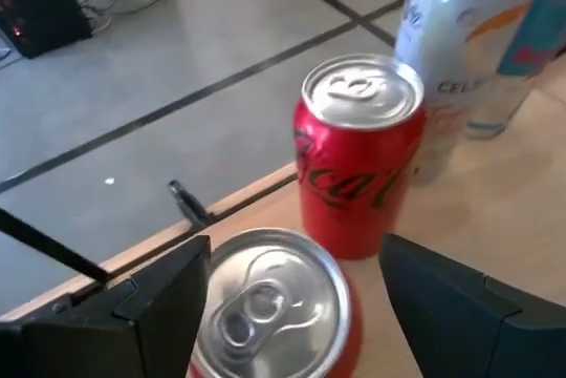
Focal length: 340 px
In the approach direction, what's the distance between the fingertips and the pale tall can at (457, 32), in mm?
82 millimetres
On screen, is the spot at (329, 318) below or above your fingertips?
below
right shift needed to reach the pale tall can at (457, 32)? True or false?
true
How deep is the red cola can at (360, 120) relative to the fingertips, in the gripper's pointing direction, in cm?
5.3 centimetres
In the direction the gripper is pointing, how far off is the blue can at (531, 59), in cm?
14.0 centimetres
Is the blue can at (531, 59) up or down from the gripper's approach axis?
up
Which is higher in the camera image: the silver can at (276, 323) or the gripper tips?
the gripper tips
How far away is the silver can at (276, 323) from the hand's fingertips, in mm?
23 millimetres
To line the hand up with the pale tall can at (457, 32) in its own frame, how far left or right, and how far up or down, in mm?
81 millimetres right, then 72 millimetres up
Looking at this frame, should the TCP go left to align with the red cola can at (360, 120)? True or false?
false
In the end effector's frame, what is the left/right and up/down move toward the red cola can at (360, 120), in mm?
30 millimetres right, then 34 millimetres up
